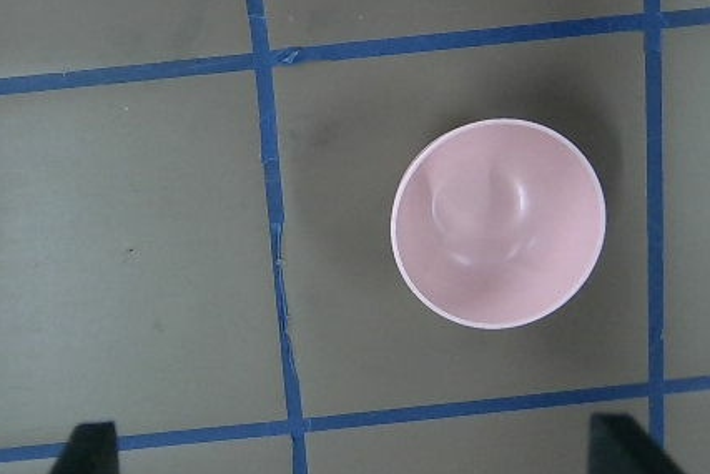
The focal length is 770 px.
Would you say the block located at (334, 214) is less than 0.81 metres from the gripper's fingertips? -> I can't tell, because I don't see any block.
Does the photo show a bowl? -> yes
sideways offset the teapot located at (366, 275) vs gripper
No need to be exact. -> There isn't a teapot in this view.
